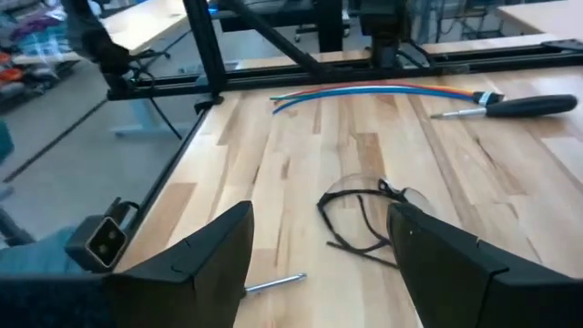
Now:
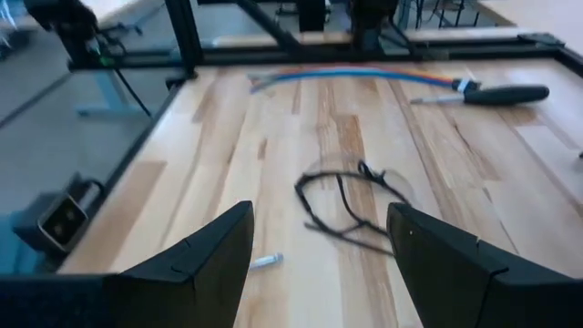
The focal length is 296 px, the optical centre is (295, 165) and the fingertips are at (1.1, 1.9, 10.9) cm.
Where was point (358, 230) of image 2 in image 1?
[380, 248]
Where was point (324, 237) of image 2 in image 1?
[347, 255]
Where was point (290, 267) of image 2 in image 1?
[313, 285]
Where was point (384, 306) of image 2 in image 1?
[407, 323]
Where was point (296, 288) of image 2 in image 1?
[319, 306]
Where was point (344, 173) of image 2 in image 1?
[365, 191]
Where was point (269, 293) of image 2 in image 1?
[293, 312]
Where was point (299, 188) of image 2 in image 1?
[321, 206]
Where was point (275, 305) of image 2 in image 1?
[299, 323]
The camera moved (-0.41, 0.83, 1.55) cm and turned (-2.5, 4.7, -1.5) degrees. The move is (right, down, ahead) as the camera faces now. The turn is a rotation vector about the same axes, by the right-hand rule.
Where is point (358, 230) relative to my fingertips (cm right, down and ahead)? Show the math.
Match in image 1: (380, 248)
Lens distortion: small
Without the rotation = (380, 248) rotated by (2.5, -4.7, 1.5) degrees = (352, 235)
Disparity in x = 352 − 358 = -6 px, too small to triangulate
Estimated depth ≈ 30.4 cm
Right of the camera = (x − centre x) × depth ÷ focal length = (358 − 295) × 30.4 ÷ 296 = 6.5 cm
Down from the camera = (y − centre y) × depth ÷ focal length = (230 − 165) × 30.4 ÷ 296 = 6.7 cm
From the fingertips = (right, down, depth) − fingertips = (6.5, 6.7, 30.4) − (1.1, 1.9, 10.9) = (5.4, 4.8, 19.5) cm
If I closed now, would that point be between the fingertips? no
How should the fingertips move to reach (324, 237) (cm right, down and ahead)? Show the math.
Match in image 1: (347, 255)
Lens distortion: small
Without the rotation = (347, 255) rotated by (2.5, -4.7, 1.5) degrees = (320, 241)
Disparity in x = 320 − 324 = -4 px, too small to triangulate
Estimated depth ≈ 30.0 cm
Right of the camera = (x − centre x) × depth ÷ focal length = (324 − 295) × 30.0 ÷ 296 = 2.9 cm
Down from the camera = (y − centre y) × depth ÷ focal length = (237 − 165) × 30.0 ÷ 296 = 7.3 cm
From the fingertips = (right, down, depth) − fingertips = (2.9, 7.3, 30.0) − (1.1, 1.9, 10.9) = (1.8, 5.4, 19.1) cm
If I closed now, would that point be between the fingertips? no
